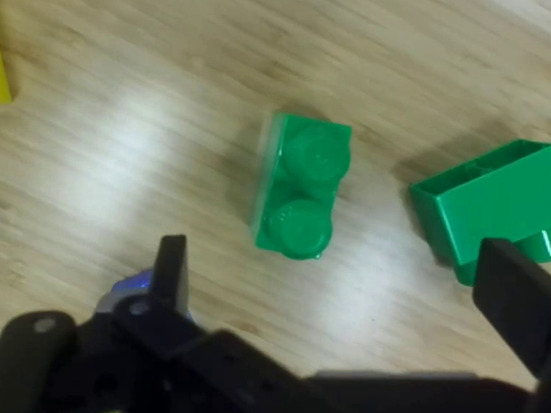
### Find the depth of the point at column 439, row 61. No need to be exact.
~277 mm

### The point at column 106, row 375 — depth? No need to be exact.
~112 mm

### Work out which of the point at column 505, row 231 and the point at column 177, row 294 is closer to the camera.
The point at column 177, row 294

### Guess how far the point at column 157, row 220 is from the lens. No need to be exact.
~275 mm

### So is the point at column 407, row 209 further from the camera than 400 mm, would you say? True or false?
False

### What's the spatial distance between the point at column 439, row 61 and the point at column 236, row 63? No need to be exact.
~103 mm

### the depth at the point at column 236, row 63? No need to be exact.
~264 mm

